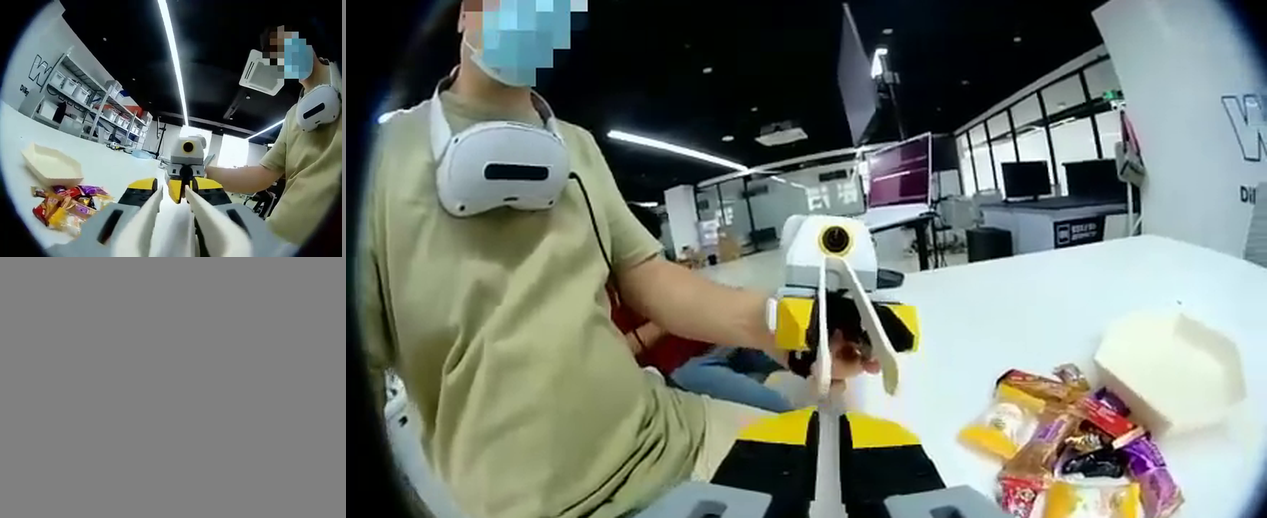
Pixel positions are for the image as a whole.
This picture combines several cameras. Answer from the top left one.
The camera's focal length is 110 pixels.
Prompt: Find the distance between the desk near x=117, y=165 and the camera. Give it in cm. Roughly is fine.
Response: 56 cm.

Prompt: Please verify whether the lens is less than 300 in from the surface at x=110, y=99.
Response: Yes.

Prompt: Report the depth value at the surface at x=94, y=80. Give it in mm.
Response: 1800 mm.

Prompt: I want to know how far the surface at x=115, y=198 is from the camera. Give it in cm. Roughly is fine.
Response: 22 cm.

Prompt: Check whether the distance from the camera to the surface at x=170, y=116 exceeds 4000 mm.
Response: Yes.

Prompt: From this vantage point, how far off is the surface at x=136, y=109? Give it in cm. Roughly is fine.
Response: 429 cm.

